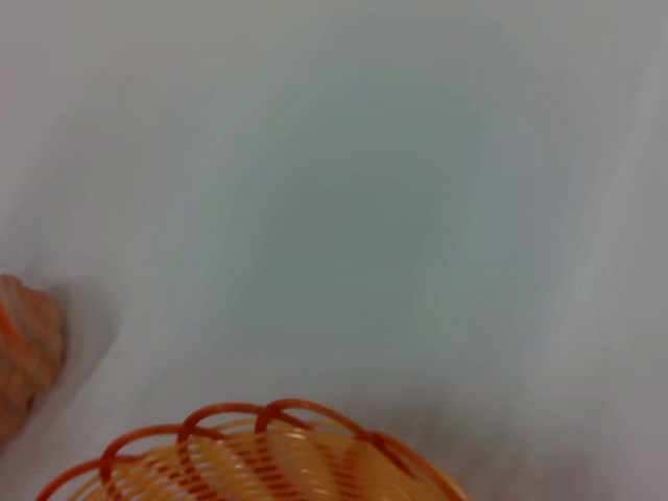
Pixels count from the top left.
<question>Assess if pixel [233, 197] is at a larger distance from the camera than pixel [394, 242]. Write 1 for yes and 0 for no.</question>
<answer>1</answer>
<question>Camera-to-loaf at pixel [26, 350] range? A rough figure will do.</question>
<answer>Depth: 28 cm.</answer>
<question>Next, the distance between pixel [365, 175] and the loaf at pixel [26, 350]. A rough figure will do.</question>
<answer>About 17 cm, straight-line.</answer>
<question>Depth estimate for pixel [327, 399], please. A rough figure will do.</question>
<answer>Somewhere near 25 cm.</answer>
